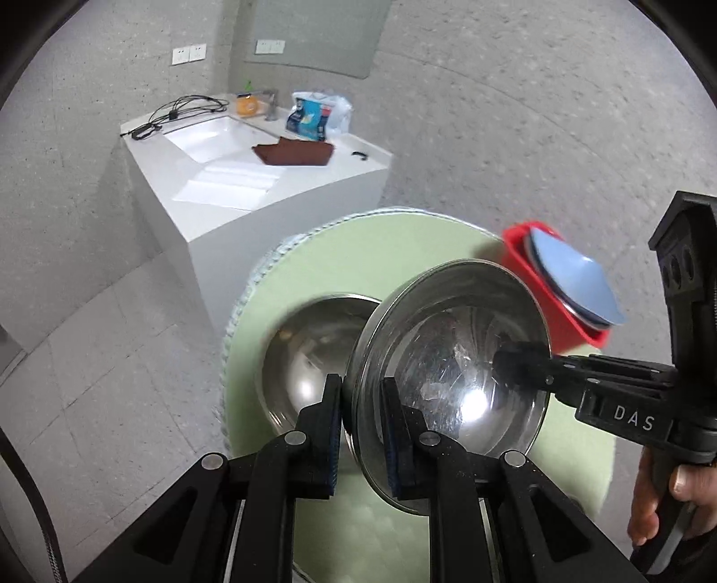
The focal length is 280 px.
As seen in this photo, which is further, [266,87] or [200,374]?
[200,374]

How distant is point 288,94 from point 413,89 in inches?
20.73

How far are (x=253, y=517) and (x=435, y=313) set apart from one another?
132mm

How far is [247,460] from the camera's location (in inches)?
2.82

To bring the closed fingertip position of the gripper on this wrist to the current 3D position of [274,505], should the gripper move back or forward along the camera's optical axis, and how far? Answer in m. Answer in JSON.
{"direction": "back", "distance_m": 0.079}

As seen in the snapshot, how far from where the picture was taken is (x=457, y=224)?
500 millimetres

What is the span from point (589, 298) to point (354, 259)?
0.382 metres

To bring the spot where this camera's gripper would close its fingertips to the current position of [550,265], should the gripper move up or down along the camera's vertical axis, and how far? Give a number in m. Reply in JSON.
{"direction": "up", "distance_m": 0.102}

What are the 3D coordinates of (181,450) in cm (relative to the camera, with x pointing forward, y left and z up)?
(83.2, 71.5, -56.2)

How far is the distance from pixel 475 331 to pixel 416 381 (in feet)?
0.157

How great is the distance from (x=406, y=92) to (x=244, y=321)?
656 mm

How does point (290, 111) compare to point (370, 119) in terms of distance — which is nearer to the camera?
point (370, 119)

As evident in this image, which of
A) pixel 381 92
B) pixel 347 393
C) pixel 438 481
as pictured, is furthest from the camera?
pixel 381 92

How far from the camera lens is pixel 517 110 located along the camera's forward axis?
391 mm

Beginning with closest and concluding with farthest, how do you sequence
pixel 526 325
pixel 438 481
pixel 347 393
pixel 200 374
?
pixel 438 481 < pixel 347 393 < pixel 526 325 < pixel 200 374

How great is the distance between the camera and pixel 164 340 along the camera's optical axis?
41.33 inches

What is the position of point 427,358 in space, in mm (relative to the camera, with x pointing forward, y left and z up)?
(153, -39, -27)

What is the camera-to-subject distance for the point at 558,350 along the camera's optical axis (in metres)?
0.344

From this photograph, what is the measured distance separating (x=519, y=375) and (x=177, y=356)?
128.4 centimetres

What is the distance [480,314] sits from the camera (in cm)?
15.6

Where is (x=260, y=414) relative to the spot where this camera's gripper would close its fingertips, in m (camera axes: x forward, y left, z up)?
(0.113, 0.096, -0.066)

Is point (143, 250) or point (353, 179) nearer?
point (353, 179)

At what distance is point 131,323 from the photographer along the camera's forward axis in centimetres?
104.0

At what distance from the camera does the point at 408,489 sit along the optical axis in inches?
2.59

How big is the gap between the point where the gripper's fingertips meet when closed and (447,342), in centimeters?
6.0

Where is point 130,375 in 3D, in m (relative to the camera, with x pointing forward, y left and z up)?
(0.912, 1.048, -0.294)

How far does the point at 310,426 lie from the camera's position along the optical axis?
0.285 ft
